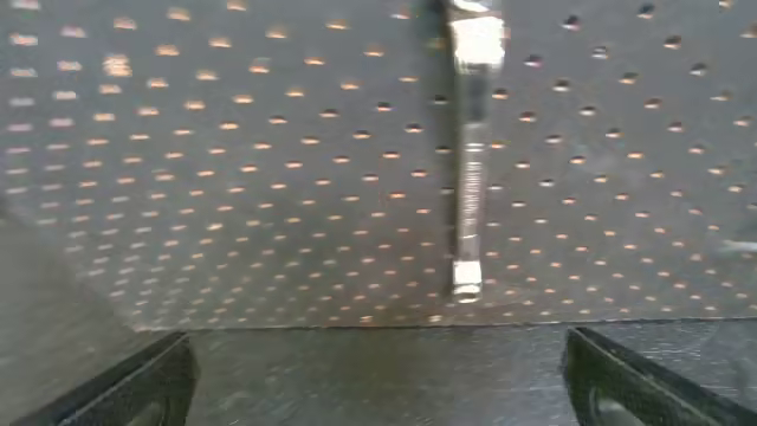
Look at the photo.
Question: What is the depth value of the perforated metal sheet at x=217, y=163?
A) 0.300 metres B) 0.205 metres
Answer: B)

